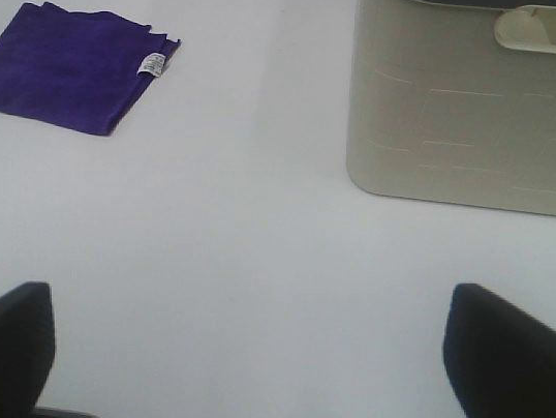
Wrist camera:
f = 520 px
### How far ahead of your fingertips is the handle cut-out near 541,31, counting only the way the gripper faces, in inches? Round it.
9 inches forward.

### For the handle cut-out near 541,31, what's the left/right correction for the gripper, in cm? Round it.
Something like 18 centimetres to the right.

